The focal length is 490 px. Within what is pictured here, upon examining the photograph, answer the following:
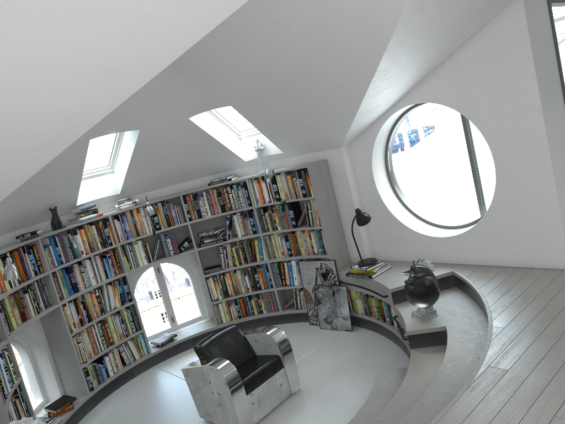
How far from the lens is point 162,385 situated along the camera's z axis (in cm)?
571

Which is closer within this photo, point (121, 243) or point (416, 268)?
point (416, 268)

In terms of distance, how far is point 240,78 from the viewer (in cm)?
463

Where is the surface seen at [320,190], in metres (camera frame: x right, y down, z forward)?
(0.46, -0.08, 5.97)

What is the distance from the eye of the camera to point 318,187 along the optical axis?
5948 millimetres

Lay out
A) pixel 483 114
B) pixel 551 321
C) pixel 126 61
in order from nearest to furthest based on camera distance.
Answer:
pixel 126 61 → pixel 551 321 → pixel 483 114

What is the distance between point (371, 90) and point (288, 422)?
3.07m

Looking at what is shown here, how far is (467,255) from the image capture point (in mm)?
5154

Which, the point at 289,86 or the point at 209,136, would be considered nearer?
the point at 289,86

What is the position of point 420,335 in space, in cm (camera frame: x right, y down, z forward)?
(123, 124, 438)

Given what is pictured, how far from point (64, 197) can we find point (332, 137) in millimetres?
3183

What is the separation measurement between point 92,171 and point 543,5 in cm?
520

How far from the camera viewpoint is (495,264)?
16.2 feet

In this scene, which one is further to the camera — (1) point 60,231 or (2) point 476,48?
(1) point 60,231

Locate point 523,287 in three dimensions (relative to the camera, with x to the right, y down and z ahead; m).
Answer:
(2.11, 0.79, 4.29)

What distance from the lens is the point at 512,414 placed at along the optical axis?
2.72m

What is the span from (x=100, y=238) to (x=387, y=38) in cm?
421

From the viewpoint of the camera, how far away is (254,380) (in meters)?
4.47

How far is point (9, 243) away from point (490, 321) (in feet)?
16.0

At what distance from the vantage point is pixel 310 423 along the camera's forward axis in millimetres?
4281

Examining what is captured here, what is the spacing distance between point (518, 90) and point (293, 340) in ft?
12.3

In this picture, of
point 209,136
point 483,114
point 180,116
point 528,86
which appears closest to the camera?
point 528,86

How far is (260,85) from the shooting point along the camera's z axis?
468 centimetres
